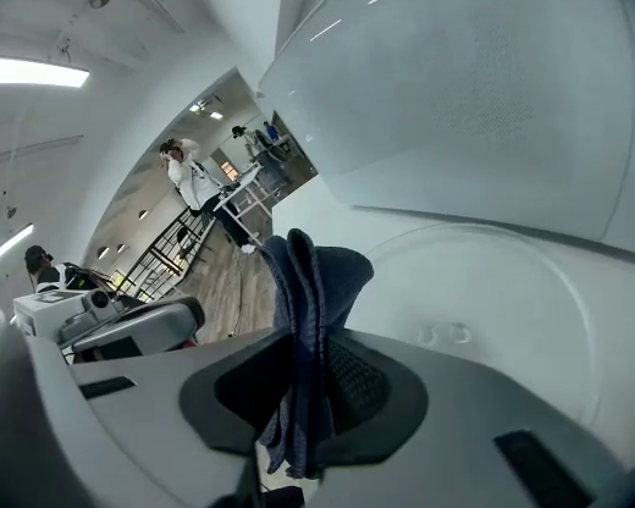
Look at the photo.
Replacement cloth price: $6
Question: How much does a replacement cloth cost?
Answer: $6

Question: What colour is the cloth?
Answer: The cloth is dark blue.

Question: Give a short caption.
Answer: Gripper holding a dark cloth

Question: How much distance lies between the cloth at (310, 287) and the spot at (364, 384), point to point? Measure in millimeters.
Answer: 53 mm

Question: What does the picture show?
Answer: A gripper holds a folded dark cloth beside a pale surface with a round outline, with people and a railing in the room behind.

